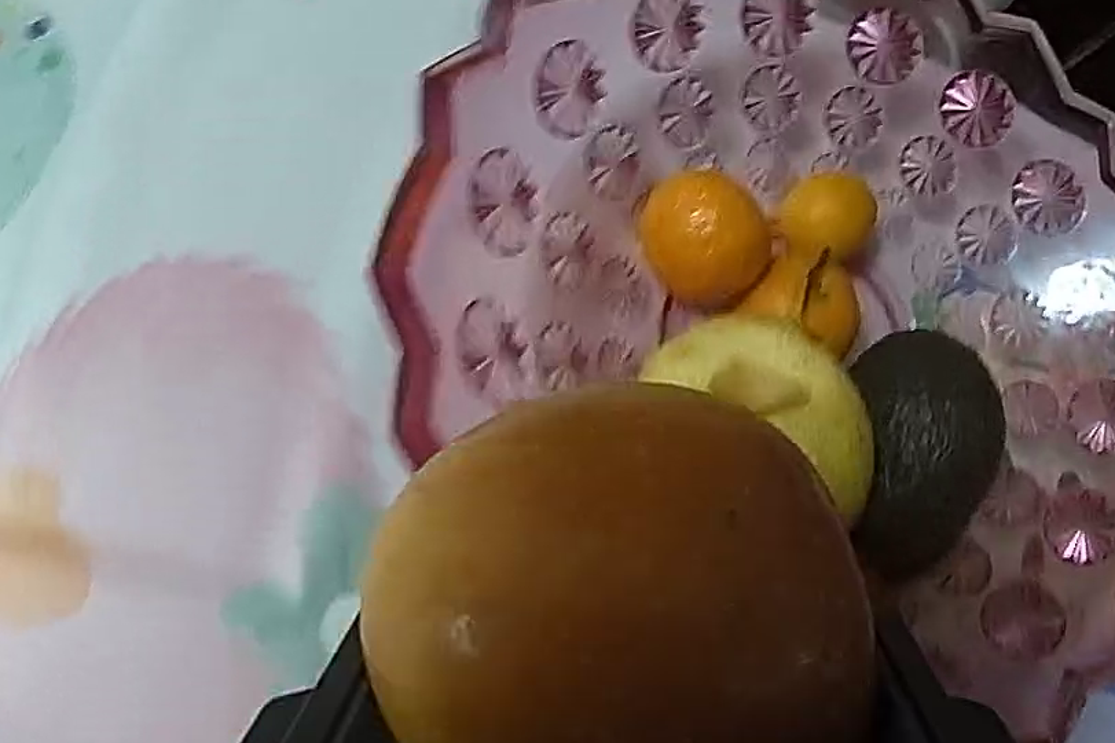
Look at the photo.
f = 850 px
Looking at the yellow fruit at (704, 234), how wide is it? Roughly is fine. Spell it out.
Four centimetres.
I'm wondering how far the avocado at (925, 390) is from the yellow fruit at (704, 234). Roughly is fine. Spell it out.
Eight centimetres.
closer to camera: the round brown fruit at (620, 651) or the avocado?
The round brown fruit.
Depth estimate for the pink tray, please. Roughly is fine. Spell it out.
Twenty-six centimetres.
